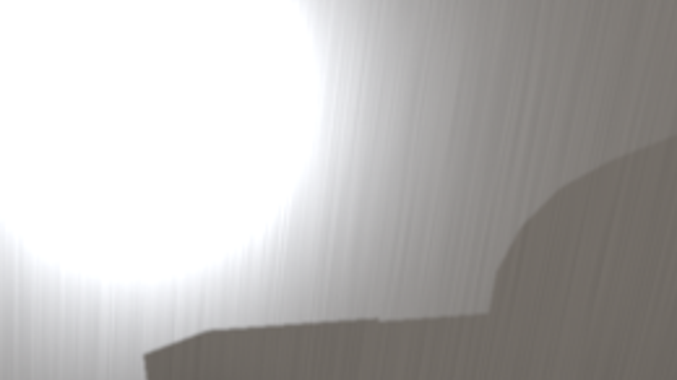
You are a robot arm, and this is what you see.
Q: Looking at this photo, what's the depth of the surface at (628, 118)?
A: 12.4 cm.
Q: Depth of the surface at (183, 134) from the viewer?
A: 12.8 cm.
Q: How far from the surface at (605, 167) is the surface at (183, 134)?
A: 4.7 cm.
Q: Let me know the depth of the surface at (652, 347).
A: 13.5 cm.
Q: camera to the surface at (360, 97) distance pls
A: 12.5 cm.
